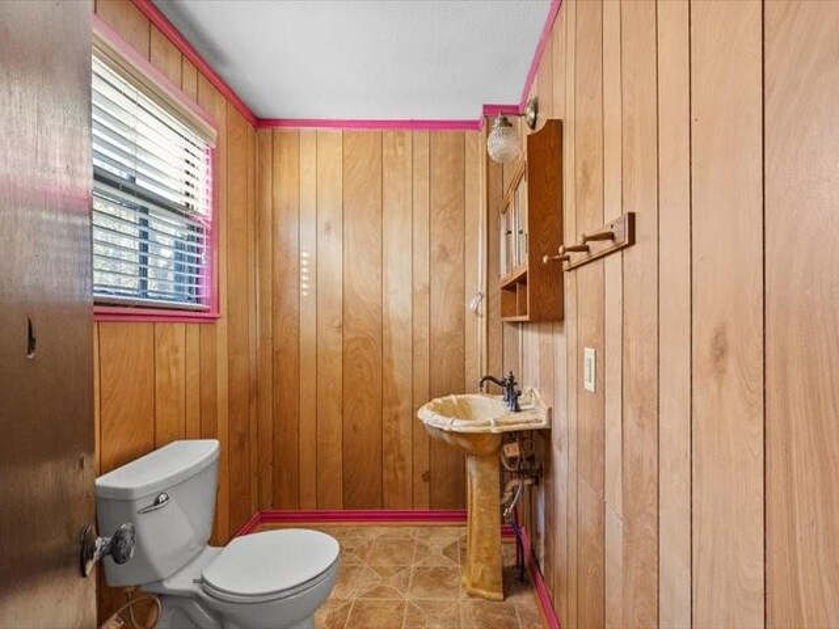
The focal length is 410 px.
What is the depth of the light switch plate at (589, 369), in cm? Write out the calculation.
Edge pixels: (590, 347), (590, 392)
Actual span ≈ 12.6 cm
Apparent span = 392 - 347 = 45 px
Depth = focal length * actual span / apparent span = 410 * 12.6 / 45 = 114.8 cm
